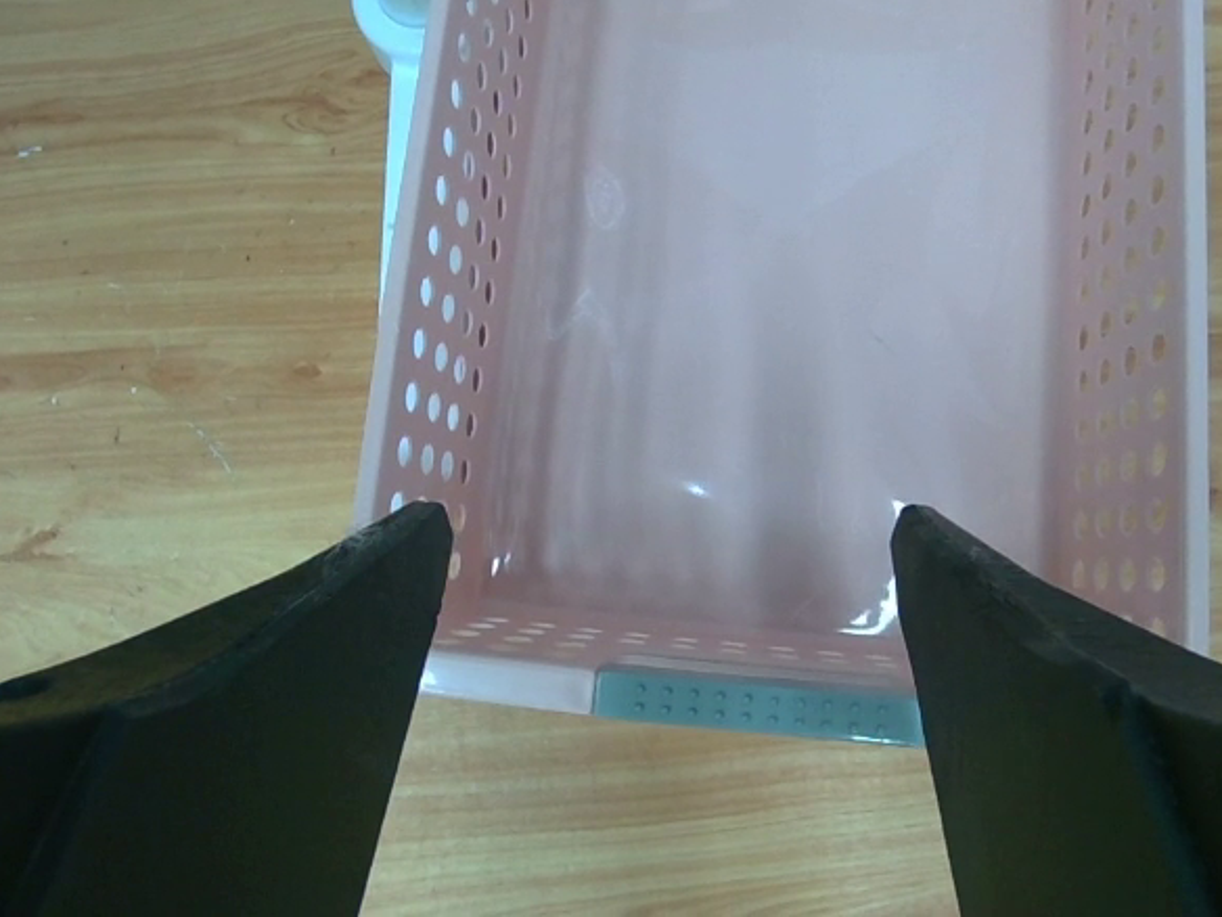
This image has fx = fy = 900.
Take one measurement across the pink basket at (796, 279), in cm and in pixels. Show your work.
Actual size: about 20.9 cm
Edge pixels: (383, 311), (1204, 311)
Size in pixels = 1204 - 383 = 821 px
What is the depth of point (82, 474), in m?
0.32
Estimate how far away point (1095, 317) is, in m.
0.28
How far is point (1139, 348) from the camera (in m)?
0.25
